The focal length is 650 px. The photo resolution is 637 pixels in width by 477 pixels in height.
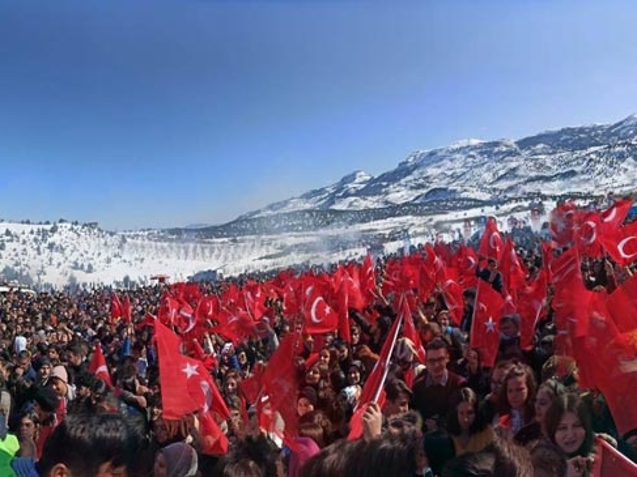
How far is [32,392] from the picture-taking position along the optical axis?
218 inches

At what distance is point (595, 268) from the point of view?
542 inches

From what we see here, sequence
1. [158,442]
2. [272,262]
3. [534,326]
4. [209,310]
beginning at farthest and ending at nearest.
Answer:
[272,262] → [209,310] → [534,326] → [158,442]

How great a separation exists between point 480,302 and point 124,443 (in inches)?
218

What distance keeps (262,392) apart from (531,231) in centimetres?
4059

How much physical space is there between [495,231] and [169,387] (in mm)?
10966

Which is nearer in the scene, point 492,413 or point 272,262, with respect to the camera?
point 492,413

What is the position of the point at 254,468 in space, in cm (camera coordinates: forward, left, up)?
(270, 27, -95)

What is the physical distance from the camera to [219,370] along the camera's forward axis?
8725 millimetres

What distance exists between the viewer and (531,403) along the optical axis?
4066 millimetres

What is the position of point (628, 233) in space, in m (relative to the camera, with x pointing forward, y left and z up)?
(10.83, -5.04, 0.08)

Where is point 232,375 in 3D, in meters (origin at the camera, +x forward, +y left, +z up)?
(6.61, 0.88, -1.39)

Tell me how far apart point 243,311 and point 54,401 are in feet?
23.2

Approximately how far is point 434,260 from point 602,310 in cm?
890

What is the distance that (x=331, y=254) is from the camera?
7121 cm

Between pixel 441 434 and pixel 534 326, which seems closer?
pixel 441 434

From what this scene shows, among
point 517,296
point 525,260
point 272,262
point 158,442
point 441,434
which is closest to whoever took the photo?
point 441,434

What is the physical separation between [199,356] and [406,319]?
319 cm

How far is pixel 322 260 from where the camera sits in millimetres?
66114

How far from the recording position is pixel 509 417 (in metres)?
4.09

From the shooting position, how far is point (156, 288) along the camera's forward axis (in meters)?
40.3

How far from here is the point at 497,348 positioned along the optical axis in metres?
6.73

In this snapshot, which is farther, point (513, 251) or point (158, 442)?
point (513, 251)
